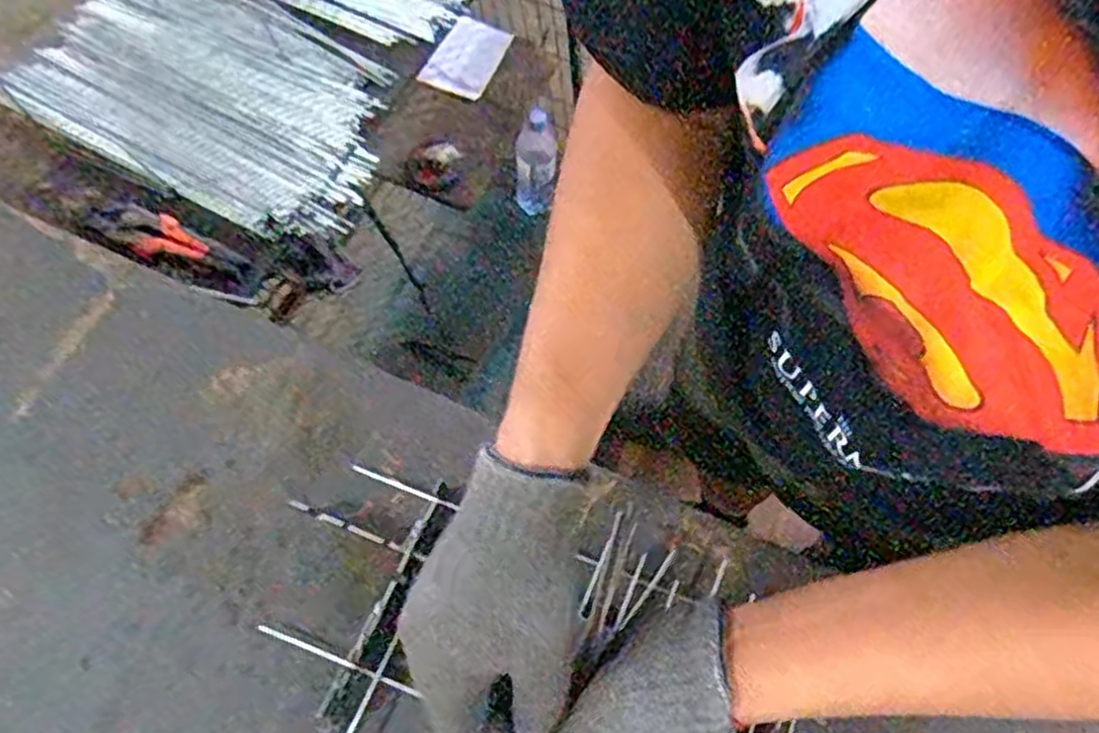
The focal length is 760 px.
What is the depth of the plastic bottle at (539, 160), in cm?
131.2
